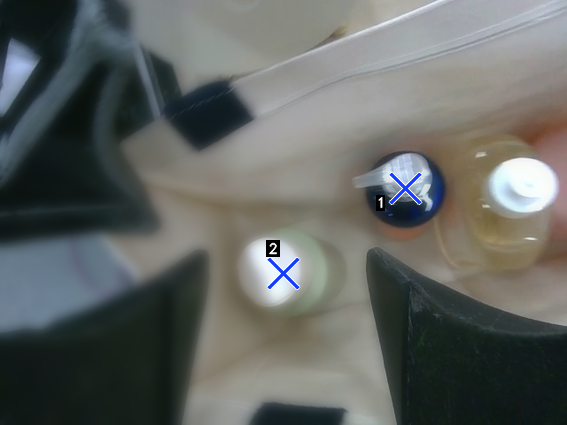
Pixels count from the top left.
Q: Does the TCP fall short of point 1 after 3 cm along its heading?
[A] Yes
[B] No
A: [A]
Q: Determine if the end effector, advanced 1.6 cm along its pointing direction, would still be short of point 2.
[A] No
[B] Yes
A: [B]
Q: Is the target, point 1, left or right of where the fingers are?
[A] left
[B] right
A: [B]
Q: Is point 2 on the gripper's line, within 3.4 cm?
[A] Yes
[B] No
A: [B]
